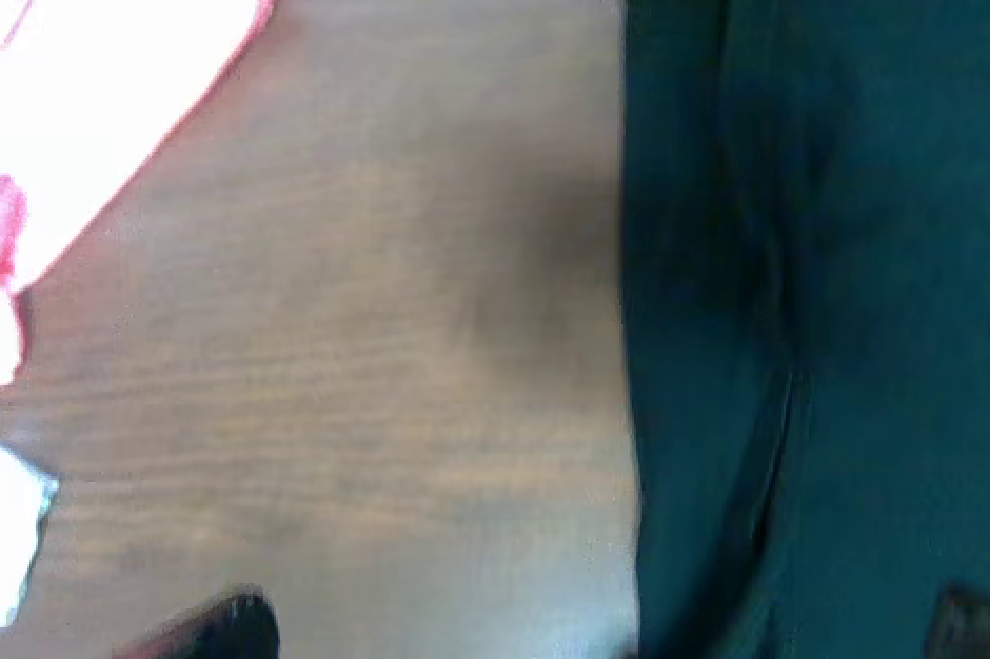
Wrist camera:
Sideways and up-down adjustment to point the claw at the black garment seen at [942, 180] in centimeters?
right: 12.4 / up: 3.0
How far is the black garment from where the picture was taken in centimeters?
23.8
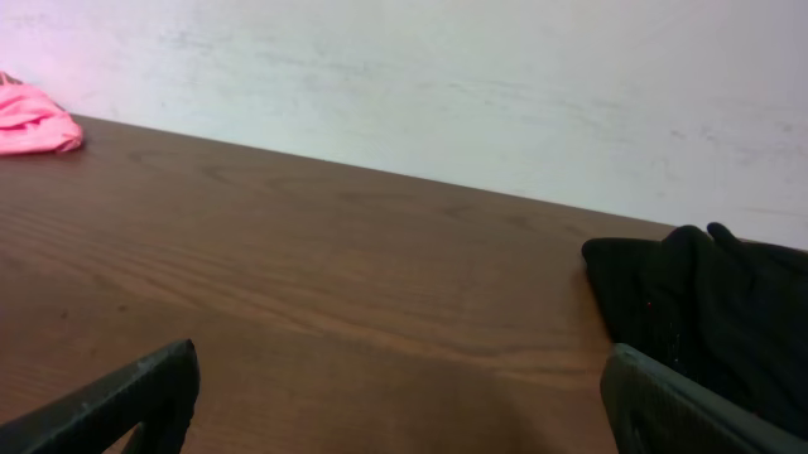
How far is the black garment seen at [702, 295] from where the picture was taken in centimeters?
30.0
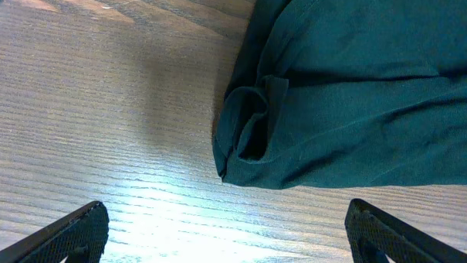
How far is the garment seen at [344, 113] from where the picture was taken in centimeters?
21.2
